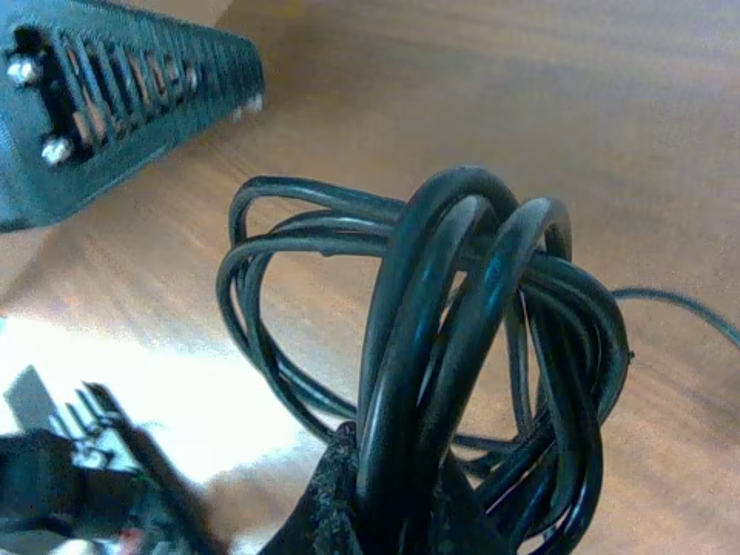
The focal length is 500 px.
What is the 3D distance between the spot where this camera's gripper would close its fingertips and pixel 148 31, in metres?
0.13

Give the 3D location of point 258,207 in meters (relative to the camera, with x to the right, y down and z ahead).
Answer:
(-0.143, -0.091, 0.658)

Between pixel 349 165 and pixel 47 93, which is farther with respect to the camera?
pixel 349 165

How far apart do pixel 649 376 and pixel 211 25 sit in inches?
37.17

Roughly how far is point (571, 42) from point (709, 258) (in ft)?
0.94

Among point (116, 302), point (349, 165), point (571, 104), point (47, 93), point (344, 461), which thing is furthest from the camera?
point (116, 302)

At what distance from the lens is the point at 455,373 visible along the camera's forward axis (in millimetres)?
78

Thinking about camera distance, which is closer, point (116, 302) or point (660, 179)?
point (660, 179)

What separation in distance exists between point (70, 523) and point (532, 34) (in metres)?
0.66

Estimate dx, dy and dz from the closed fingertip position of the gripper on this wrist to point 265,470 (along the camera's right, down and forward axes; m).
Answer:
(-0.105, 0.152, 0.394)

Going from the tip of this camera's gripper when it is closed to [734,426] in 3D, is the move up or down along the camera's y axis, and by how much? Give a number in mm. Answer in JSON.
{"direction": "down", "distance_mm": 66}

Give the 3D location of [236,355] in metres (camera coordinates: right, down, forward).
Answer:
(-0.148, 0.087, 0.570)

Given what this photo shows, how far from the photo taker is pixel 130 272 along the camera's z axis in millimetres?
737

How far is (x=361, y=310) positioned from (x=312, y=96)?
356 mm

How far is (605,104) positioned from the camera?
47.2 centimetres

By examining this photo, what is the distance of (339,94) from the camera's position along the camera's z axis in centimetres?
67.6

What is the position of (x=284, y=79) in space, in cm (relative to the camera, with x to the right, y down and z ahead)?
(-12.7, -29.7, 75.7)

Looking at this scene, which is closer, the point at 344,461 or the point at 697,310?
the point at 344,461

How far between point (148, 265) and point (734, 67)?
2.371 feet

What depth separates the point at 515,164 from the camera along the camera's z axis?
0.49m

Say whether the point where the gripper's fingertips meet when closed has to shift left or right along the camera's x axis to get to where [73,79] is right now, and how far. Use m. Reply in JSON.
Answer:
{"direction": "left", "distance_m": 0.088}

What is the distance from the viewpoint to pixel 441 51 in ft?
2.02

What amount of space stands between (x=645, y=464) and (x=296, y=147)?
53.8 centimetres

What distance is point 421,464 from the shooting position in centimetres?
7.4

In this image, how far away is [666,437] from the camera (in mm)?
337

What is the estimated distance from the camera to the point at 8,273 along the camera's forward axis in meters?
0.89

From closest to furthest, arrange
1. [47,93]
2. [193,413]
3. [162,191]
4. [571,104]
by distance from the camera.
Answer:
[47,93] < [571,104] < [193,413] < [162,191]
